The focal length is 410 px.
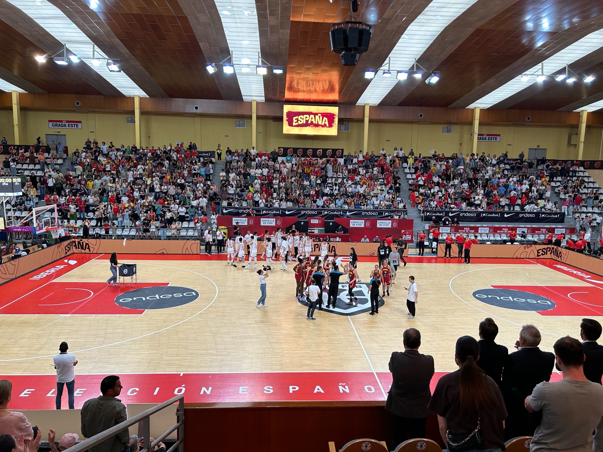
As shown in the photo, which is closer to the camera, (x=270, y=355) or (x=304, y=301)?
(x=270, y=355)

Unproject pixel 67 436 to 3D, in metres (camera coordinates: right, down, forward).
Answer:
(-2.53, 2.28, 4.48)

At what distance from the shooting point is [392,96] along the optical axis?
1293 inches

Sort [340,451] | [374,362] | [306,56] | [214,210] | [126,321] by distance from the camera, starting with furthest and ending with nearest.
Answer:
[214,210]
[306,56]
[126,321]
[374,362]
[340,451]

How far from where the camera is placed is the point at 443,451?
13.2 ft

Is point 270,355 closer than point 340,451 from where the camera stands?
No

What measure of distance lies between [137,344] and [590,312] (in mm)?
15295

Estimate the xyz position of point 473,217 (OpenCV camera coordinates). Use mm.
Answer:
(11975, -613, 28766)

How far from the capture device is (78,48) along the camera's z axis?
23422 mm

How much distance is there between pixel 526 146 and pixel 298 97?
22.8 meters

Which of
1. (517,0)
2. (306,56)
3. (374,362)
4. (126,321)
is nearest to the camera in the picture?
(374,362)

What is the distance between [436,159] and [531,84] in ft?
31.1

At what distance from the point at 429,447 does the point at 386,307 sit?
11432 mm

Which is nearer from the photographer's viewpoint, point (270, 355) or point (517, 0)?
point (270, 355)

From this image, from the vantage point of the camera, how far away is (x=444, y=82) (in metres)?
28.4

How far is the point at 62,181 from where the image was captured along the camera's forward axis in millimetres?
30047

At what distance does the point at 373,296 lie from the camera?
13859mm

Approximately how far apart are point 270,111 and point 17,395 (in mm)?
30289

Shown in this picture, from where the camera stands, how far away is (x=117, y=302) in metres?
15.0

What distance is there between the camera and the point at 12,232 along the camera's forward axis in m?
22.5

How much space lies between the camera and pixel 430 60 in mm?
23641

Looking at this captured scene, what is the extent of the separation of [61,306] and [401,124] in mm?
32328

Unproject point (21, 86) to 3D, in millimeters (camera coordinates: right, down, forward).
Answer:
(-21722, -10809, 32156)
